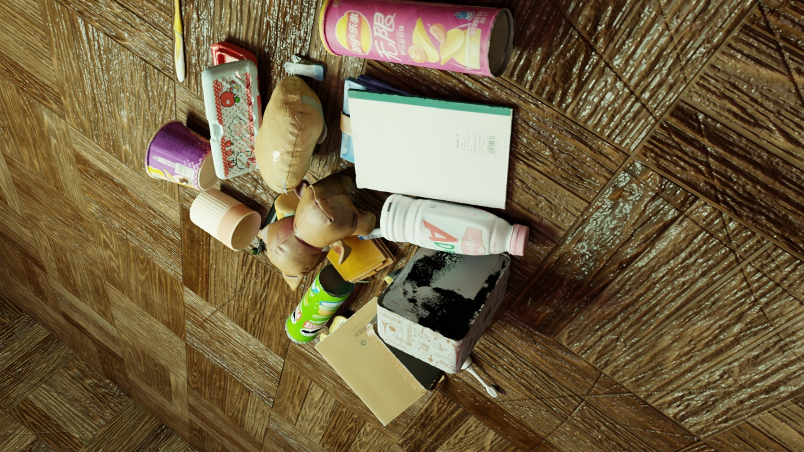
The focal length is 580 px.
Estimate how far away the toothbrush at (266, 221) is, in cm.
108.2
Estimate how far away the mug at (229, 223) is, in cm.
109.6
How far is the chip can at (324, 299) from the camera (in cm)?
110.8
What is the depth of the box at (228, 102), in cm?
87.9
